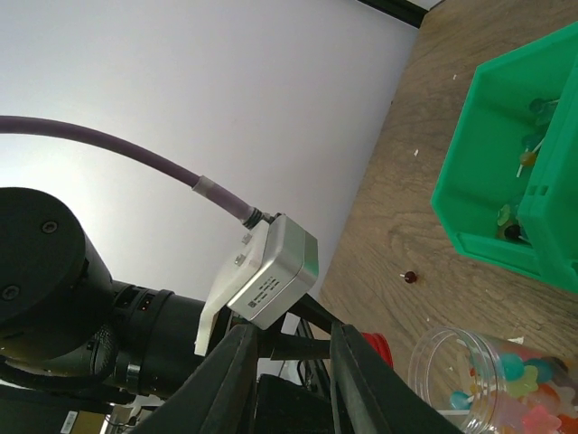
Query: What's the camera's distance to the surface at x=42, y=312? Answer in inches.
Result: 5.0 in, roughly.
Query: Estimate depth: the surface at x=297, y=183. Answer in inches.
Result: Maybe 31.8 in.
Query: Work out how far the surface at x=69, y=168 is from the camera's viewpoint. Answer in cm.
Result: Roughly 72.2 cm from the viewpoint.
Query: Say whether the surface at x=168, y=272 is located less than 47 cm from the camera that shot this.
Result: no
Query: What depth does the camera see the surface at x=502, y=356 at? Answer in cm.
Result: 20.5 cm from the camera.
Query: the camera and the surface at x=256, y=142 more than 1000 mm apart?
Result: no
